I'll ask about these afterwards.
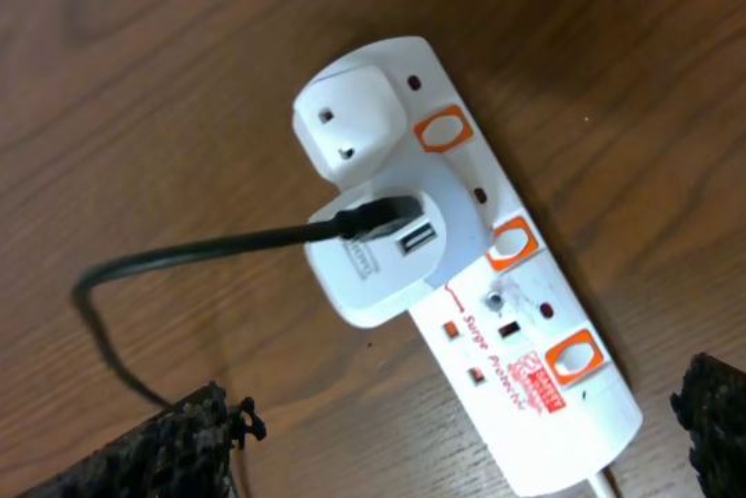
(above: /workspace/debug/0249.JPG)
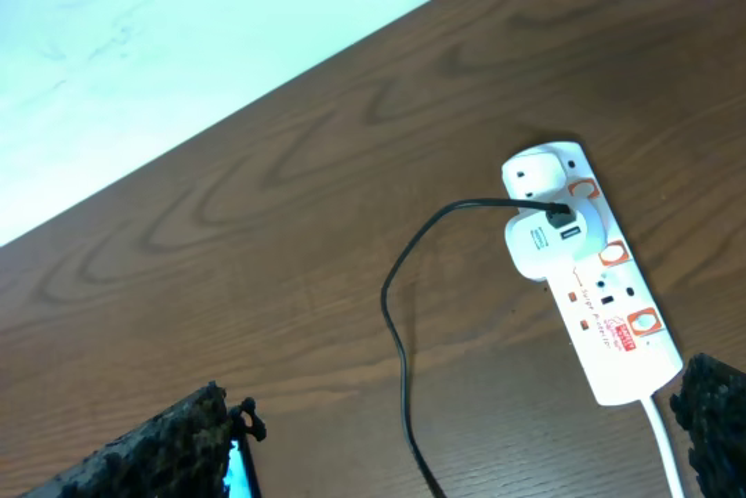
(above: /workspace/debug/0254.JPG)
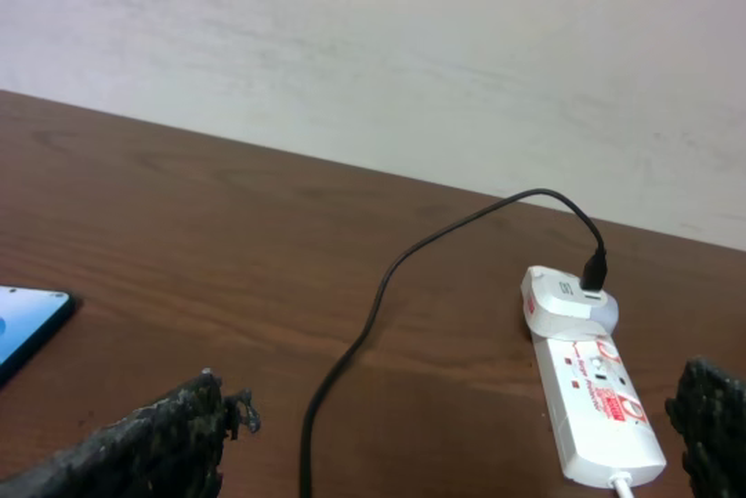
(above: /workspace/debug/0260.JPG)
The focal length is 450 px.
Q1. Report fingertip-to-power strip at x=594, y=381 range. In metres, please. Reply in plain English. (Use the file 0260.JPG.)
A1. About 0.260 m straight-line.

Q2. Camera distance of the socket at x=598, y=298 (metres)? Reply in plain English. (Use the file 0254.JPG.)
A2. I'd estimate 0.337 m.

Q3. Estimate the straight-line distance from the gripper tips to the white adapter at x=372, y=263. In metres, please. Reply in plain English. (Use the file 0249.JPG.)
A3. Looks like 0.080 m.

